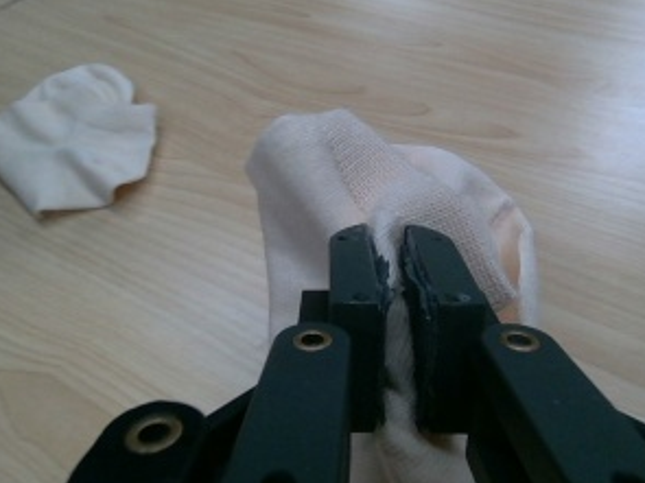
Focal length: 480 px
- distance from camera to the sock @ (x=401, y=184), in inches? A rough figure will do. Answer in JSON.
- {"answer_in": 4}
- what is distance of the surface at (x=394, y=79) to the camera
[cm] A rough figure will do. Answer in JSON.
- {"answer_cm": 28}
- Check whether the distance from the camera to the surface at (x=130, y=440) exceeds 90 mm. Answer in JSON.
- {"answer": false}
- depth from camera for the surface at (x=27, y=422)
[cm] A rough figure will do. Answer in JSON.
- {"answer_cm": 18}
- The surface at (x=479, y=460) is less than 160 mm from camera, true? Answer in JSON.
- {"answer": true}
